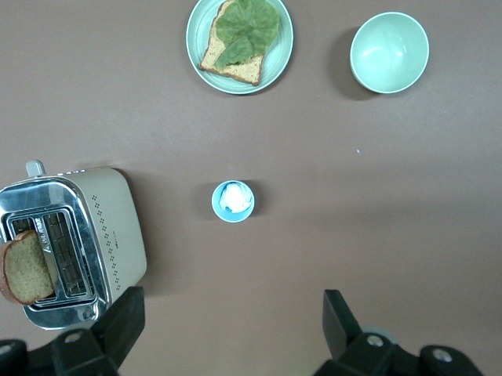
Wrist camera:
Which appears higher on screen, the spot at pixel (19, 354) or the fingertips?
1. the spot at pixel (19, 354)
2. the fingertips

2

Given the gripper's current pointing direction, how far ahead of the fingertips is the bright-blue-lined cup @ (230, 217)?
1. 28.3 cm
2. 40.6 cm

2

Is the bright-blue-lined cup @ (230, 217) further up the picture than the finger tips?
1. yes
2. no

1

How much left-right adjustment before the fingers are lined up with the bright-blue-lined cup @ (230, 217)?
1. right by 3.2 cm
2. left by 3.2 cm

2

